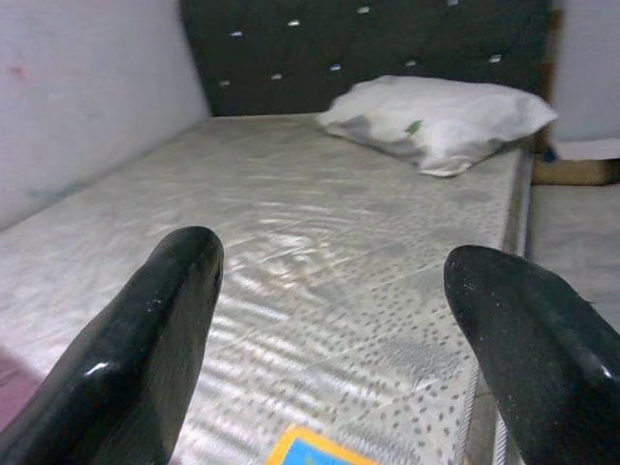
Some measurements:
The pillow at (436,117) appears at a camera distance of 38.0 inches.
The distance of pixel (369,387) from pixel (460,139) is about 25.7 inches.
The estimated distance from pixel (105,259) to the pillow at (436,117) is 33.8 inches.
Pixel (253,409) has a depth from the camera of 20.1 inches.
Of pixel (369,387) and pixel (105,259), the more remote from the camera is pixel (105,259).
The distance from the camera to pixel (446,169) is 37.6 inches.
